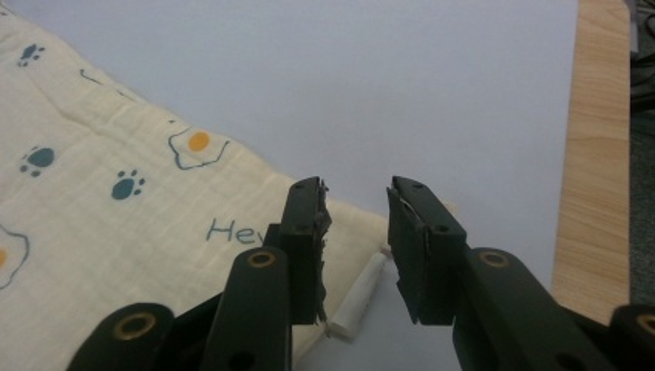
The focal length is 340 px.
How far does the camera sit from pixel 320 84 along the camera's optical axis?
181 millimetres

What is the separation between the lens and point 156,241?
122mm

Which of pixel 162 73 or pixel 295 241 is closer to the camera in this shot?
pixel 295 241

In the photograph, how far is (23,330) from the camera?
0.333ft

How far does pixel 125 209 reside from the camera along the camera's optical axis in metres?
0.133

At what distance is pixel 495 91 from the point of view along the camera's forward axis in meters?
0.178

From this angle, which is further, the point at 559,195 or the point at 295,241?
the point at 559,195

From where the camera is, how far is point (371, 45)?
0.194 metres

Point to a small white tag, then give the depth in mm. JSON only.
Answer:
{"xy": [359, 297], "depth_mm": 126}

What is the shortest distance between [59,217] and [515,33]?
251 mm

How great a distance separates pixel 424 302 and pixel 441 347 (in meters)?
0.061

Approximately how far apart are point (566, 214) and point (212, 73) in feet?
0.630

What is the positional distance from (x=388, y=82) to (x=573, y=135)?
10.0cm

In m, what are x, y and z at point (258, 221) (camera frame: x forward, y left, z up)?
(0.123, 0.025, -0.013)

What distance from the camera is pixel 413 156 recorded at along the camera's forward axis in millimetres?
158

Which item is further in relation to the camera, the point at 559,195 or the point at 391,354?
the point at 559,195

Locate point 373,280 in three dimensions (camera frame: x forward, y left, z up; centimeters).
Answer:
(11.5, -1.6, -3.3)

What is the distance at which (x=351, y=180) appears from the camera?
0.501 feet
